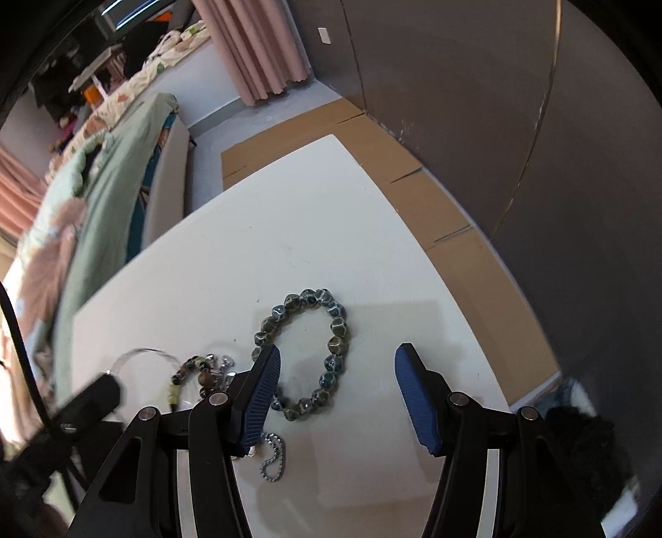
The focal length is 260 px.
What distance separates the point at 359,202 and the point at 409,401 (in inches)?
5.04

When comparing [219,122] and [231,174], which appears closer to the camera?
[231,174]

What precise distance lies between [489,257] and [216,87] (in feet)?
5.321

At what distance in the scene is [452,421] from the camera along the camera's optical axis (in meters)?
0.066

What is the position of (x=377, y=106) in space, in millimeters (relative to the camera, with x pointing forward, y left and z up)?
(779, -162, 669)

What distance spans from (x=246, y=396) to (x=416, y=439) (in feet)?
0.280

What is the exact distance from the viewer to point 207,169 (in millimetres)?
1041

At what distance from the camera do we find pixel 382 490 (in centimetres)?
9.9

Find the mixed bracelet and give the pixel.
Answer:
(202, 371)

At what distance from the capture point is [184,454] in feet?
0.425

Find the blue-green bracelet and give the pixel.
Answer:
[336, 327]

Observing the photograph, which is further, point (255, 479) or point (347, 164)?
point (347, 164)

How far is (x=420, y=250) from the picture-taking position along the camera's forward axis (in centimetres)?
14.3

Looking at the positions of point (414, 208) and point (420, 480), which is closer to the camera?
point (420, 480)

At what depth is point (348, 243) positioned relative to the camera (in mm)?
158

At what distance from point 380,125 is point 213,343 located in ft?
3.315

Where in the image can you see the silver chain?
[273, 459]

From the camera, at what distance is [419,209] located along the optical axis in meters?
0.671

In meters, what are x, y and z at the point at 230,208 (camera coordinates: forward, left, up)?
(0.202, 0.090, 0.066)

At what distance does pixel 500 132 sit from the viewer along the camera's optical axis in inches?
13.86
